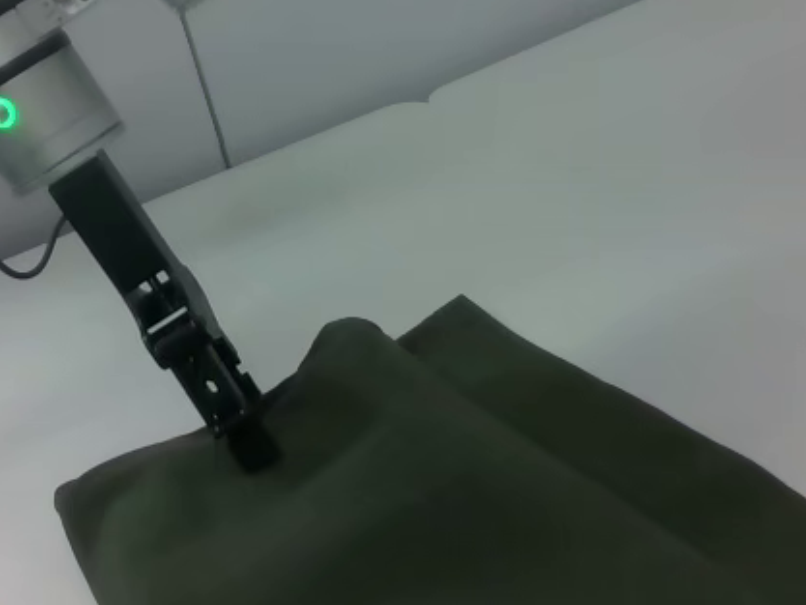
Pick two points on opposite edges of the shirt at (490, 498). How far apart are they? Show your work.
Actual size ~ 31.7 cm
Endpoints: (57, 498), (803, 498)
Size in pixels = 803 - 57 = 746 px
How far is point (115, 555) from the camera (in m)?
0.498
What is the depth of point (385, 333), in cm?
61.5
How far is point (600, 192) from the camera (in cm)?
69.5
